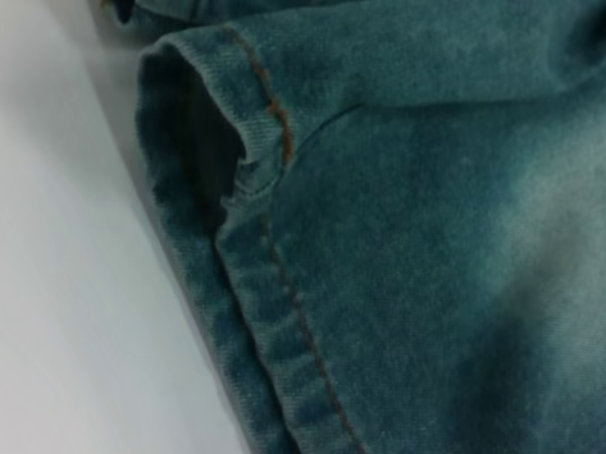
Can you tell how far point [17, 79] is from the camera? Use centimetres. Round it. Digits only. 18
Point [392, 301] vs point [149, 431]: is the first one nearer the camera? no
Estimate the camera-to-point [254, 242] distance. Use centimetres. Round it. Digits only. 20
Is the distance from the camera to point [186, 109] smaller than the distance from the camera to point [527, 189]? yes
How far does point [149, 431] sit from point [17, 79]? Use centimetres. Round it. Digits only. 9
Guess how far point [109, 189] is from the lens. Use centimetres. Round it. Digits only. 19
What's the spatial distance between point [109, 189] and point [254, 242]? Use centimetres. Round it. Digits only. 4
